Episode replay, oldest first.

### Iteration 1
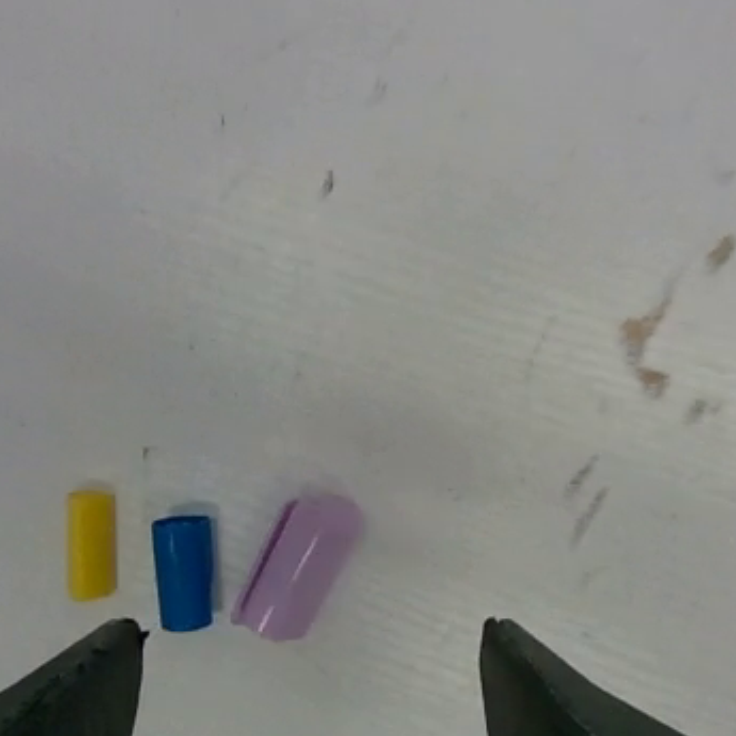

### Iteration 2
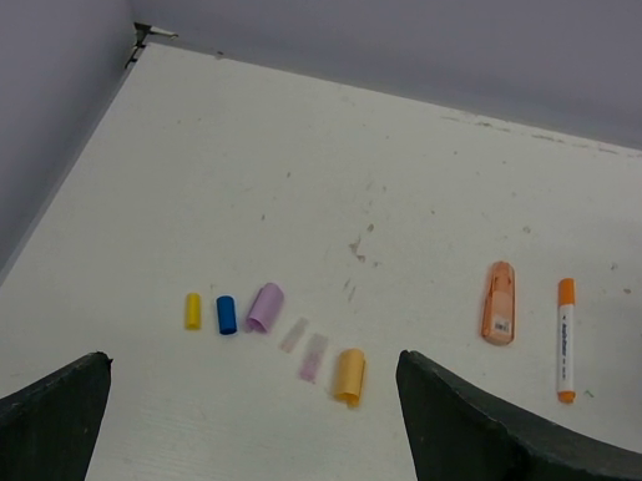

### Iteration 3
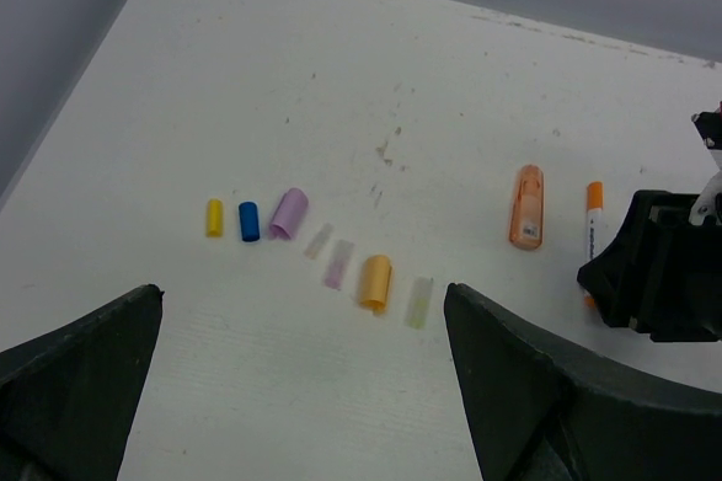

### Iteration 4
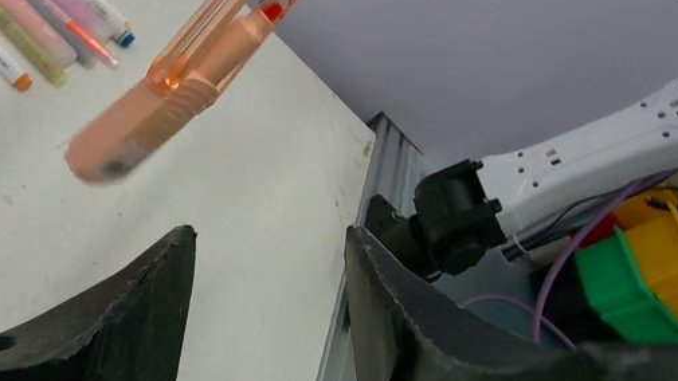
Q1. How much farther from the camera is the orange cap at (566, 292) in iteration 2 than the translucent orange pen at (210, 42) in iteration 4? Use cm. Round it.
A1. 30 cm

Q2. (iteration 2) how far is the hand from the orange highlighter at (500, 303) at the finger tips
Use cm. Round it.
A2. 35 cm

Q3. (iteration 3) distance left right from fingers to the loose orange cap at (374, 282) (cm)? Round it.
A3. Right 4 cm

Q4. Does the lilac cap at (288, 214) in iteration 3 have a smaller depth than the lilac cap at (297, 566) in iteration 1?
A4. No

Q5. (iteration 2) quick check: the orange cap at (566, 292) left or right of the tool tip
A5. Right

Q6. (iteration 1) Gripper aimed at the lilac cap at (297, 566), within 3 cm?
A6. No

